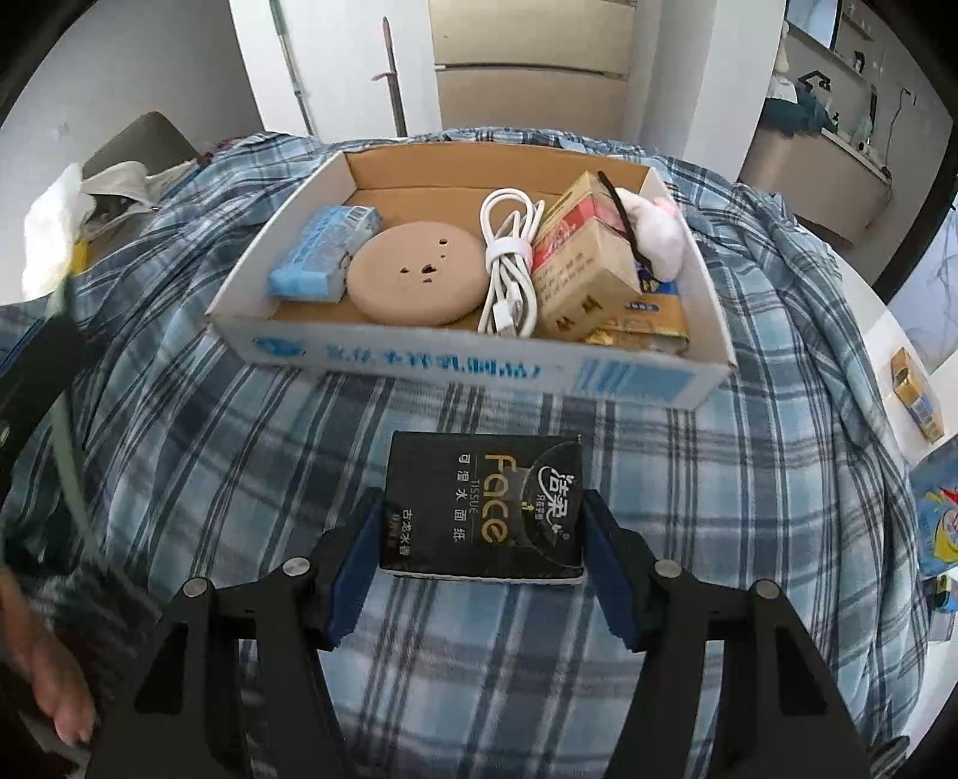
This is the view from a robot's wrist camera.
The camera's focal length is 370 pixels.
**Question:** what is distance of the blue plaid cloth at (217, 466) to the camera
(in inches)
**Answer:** 5.9 inches or so.

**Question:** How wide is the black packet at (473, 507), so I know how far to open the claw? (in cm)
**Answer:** Around 6.0 centimetres, I'd say.

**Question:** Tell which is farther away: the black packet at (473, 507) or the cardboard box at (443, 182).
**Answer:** It would be the cardboard box.

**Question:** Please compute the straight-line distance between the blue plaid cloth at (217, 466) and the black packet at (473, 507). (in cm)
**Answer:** It comes to 13.5 centimetres.

